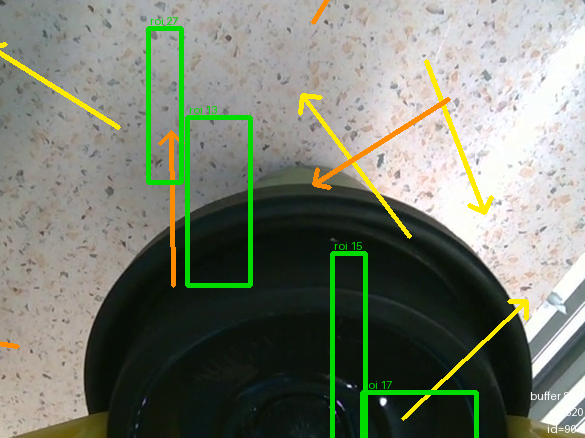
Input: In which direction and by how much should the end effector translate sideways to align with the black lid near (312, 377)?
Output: right: 0.001 m
